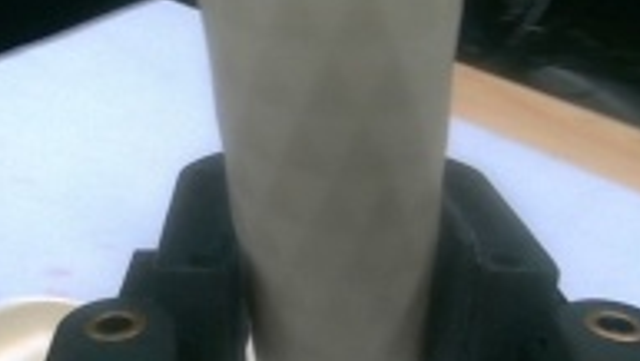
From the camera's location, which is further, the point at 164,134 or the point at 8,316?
the point at 164,134

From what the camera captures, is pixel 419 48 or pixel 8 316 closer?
pixel 419 48

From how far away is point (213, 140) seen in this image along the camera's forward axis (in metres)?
0.38

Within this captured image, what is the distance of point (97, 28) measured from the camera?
1.600 feet

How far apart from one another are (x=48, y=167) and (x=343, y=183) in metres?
0.32

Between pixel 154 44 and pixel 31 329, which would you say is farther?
pixel 154 44

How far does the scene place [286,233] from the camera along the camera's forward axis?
0.07 metres

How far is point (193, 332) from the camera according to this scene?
7.7cm

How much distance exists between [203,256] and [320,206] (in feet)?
0.05

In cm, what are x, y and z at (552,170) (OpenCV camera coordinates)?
(11.8, -0.5, 38.1)

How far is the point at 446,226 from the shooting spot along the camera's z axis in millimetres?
87

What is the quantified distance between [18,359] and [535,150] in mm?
281

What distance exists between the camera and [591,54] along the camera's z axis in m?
1.94

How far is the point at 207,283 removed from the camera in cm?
7.6

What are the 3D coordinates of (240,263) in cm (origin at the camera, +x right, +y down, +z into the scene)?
(-0.9, 1.0, 8.4)

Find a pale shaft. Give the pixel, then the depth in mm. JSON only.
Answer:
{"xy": [329, 44], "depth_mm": 62}

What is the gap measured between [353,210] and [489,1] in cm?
181.6

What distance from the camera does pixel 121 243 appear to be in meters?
0.31
